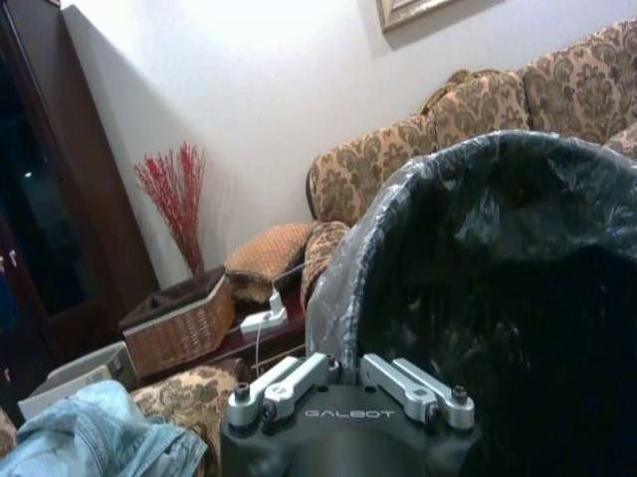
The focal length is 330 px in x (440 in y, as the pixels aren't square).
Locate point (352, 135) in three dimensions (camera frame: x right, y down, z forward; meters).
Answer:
(0.193, -0.512, 2.067)

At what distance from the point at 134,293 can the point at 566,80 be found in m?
2.60

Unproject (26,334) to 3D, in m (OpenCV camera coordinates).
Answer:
(-1.629, 0.379, 1.778)

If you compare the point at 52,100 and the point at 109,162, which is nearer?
the point at 52,100

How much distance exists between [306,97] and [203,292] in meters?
1.11

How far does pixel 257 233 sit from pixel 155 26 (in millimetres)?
1105

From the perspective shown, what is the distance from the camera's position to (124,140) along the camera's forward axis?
202.2cm

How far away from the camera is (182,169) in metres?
1.99

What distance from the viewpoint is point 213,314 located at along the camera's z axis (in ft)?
4.73

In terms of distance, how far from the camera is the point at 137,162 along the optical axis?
2041 mm

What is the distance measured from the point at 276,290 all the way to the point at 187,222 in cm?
82.1

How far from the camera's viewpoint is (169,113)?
2007 millimetres

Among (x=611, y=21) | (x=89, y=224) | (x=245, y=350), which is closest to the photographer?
(x=245, y=350)

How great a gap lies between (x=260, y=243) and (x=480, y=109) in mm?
1336

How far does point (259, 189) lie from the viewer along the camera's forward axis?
6.867ft

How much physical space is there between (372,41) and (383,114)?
0.34 meters

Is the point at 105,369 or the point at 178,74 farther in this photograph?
the point at 178,74

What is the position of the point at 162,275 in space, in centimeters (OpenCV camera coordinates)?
(-106.7, 16.5, 216.4)

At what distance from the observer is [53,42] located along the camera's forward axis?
1736mm

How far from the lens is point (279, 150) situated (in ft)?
6.77

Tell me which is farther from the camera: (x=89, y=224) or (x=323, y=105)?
(x=323, y=105)

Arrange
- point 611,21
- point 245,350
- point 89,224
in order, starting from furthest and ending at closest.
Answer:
point 611,21, point 89,224, point 245,350

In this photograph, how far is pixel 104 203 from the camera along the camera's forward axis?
6.011 feet
